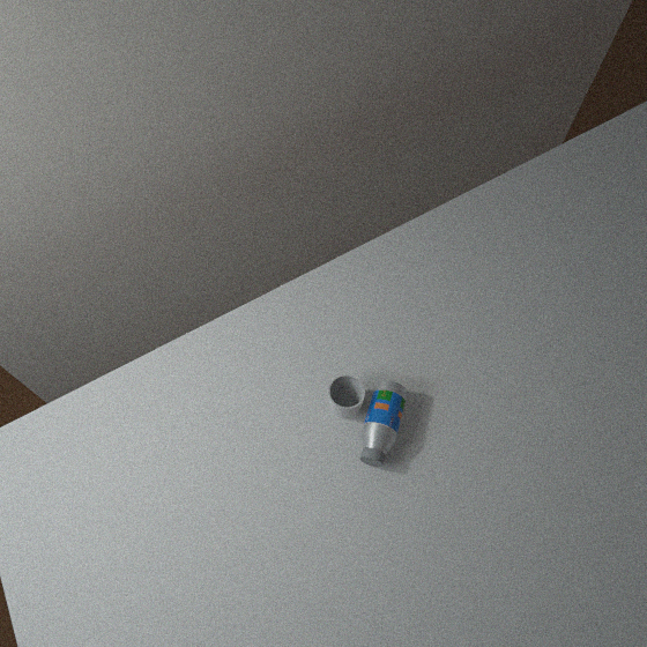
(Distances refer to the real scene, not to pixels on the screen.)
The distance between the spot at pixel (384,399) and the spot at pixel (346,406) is 6cm.
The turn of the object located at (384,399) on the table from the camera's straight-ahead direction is 18°.
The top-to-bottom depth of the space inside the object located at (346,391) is 5cm.
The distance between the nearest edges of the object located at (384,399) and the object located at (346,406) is 1cm.
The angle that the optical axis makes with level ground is 57°.
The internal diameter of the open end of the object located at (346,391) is 4cm.
